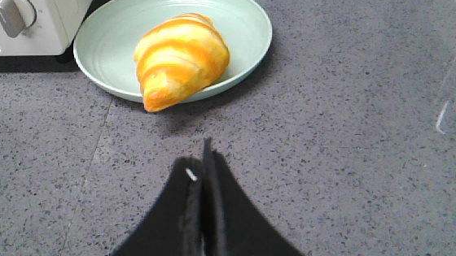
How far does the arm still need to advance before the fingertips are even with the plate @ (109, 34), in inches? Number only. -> 12.8
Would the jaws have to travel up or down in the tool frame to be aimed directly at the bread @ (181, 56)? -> down
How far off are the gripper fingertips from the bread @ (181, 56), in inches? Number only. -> 8.0
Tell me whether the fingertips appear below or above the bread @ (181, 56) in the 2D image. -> below
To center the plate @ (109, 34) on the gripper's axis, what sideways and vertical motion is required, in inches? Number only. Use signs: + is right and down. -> [-3.8, 1.5]
